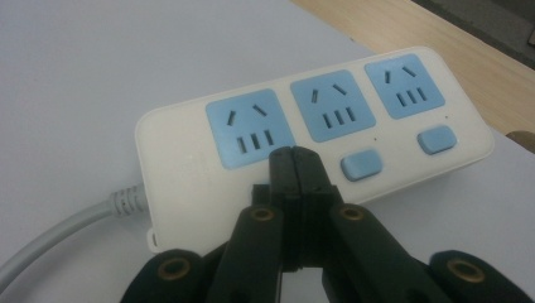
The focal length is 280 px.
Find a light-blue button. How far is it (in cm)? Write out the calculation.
Position in the image: (361, 164)
Opposite edges: (357, 153), (366, 177)
Span in pixels = sqrt((366 - 357)^2 + (177 - 153)^2) = 26 px
Actual span: about 1.1 cm
Distance from the camera = focal length * actual span / span in pixels = 280 * 1.1 / 26 = 11.8 cm
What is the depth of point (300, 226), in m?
0.079
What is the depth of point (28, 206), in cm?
13.4
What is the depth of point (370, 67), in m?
0.145
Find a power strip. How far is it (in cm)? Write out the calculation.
Position in the image: (377, 110)
Opposite edges: (147, 191), (468, 99)
Span in pixels = sqrt((468 - 147)^2 + (191 - 99)^2) = 334 px
Actual span: about 16.4 cm
Distance from the camera = focal length * actual span / span in pixels = 280 * 16.4 / 334 = 13.7 cm
